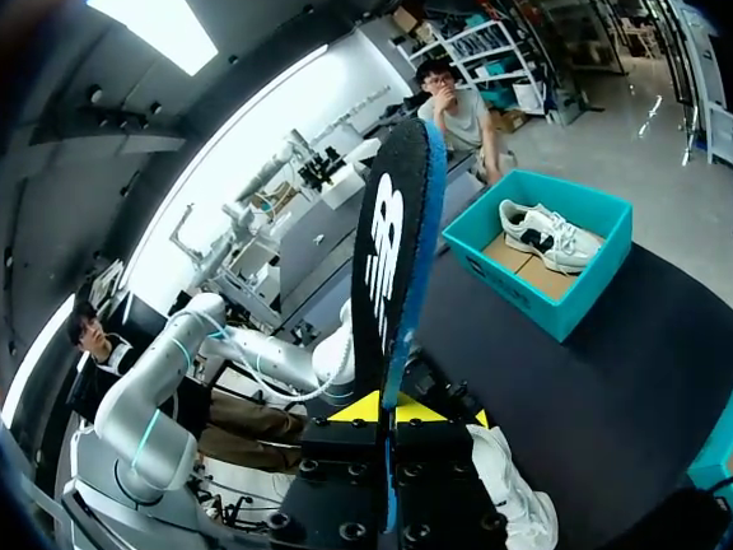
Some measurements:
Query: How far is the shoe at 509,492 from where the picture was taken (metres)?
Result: 0.252 metres
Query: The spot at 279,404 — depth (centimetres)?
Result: 216.7 centimetres
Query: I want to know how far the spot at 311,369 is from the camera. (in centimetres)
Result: 56.4 centimetres
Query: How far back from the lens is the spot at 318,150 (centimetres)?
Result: 381.0 centimetres
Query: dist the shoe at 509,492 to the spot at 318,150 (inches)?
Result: 170.1 inches
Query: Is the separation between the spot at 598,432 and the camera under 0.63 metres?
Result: Yes
